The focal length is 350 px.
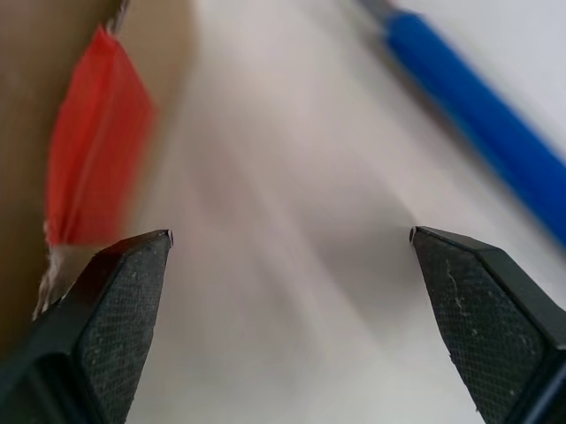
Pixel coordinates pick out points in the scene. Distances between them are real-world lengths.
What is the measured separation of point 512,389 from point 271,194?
78 millimetres

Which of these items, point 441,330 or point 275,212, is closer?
point 441,330

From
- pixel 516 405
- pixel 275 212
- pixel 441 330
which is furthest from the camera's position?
pixel 275 212

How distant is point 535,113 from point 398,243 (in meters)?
0.06

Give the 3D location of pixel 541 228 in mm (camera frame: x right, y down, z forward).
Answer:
(75, 5, 99)

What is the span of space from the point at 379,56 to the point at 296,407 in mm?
114

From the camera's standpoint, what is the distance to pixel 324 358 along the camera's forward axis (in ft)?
0.33

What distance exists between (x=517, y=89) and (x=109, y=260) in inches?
4.78

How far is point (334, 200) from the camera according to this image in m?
0.11

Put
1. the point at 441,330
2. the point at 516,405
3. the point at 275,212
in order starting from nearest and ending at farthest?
the point at 516,405
the point at 441,330
the point at 275,212

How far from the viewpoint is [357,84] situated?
0.12m

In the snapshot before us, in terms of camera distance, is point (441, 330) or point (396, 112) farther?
point (396, 112)

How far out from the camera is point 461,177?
0.10 m

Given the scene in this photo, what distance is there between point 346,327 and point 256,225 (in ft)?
0.14

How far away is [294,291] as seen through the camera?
4.25 inches

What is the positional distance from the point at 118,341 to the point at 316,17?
0.398 feet

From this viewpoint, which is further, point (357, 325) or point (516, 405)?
point (357, 325)

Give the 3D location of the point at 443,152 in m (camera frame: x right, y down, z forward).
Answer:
(0.051, -0.018, 0.108)

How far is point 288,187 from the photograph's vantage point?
11.4 centimetres

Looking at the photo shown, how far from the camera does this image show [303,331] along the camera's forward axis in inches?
4.12

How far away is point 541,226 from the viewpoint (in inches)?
3.89

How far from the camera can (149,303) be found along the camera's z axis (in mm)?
84

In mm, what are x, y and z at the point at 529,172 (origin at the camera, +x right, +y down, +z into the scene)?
(72, -11, 99)
